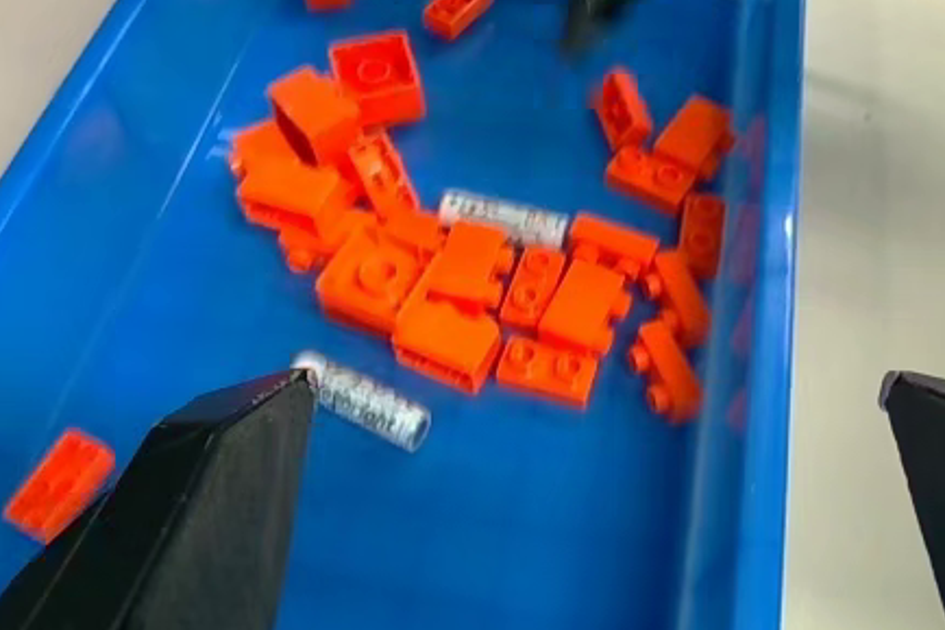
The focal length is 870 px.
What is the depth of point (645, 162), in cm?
30.7
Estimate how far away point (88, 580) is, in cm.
6.2
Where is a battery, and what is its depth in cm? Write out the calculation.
Position in the image: (506, 216)
Edge pixels: (440, 204), (565, 234)
Size in the image = √((565 - 440)² + (234 - 204)²) = 129 px
Actual size ≈ 4.4 cm
Distance = focal length × actual size / size in the image = 870 × 4.4 / 129 = 29.7 cm
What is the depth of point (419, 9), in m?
0.354
